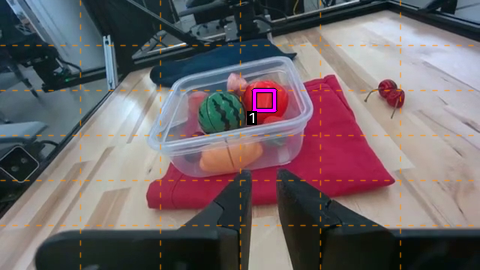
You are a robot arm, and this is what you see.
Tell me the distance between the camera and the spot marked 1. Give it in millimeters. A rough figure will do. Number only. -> 305
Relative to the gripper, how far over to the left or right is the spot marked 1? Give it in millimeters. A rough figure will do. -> right 20
